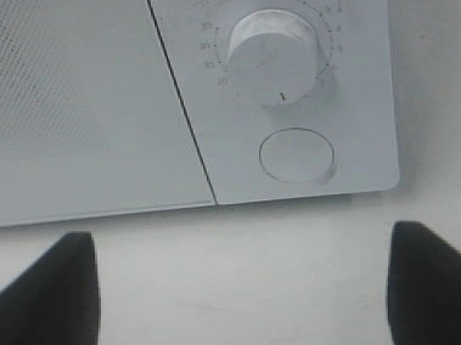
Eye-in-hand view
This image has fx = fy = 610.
How wide is the round button at x=298, y=153 where the fingers would close on it? Measure in cm.

3.5 cm.

